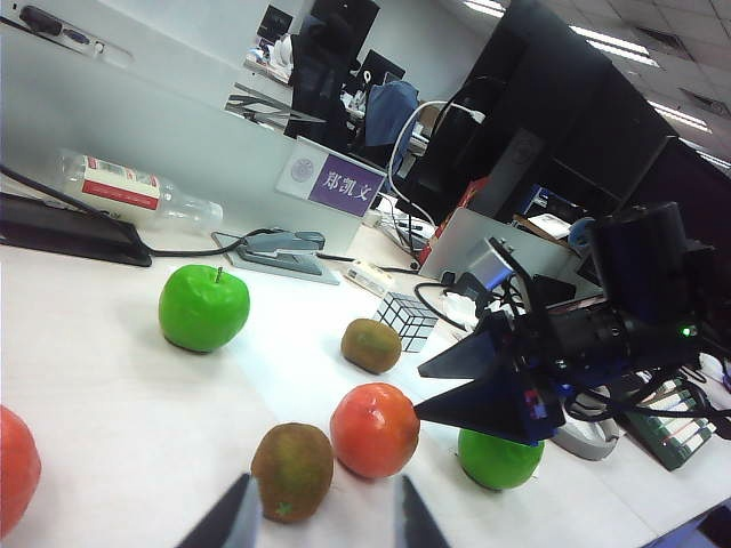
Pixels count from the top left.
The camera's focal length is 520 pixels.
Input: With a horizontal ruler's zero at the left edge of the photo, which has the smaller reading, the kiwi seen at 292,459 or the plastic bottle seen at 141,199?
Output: The plastic bottle
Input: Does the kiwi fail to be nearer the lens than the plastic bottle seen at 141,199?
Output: No
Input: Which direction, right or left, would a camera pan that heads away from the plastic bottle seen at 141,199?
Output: Right
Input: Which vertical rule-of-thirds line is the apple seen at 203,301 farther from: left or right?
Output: Right
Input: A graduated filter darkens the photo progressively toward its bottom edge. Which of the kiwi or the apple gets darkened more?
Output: The kiwi
